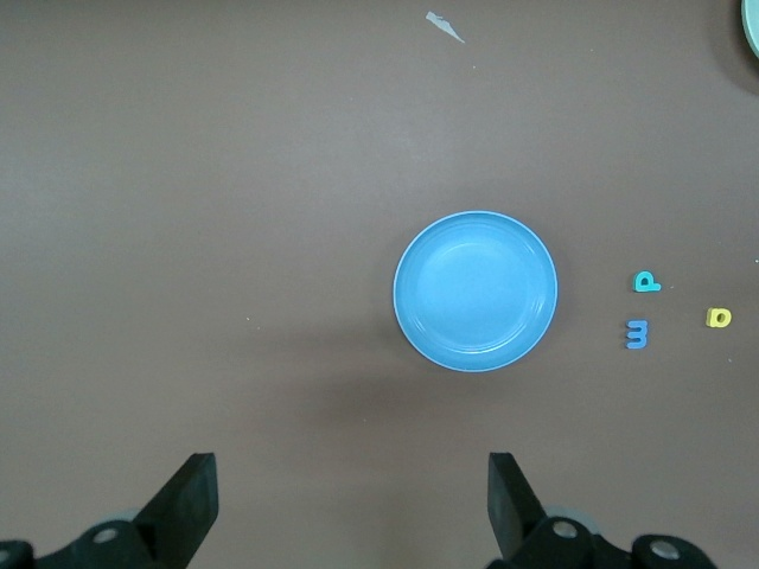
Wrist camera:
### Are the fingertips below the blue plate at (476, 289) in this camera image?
Yes

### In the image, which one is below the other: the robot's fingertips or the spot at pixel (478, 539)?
The spot at pixel (478, 539)

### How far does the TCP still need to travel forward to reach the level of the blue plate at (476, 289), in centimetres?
40.8 cm

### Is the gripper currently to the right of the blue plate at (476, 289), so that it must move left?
No

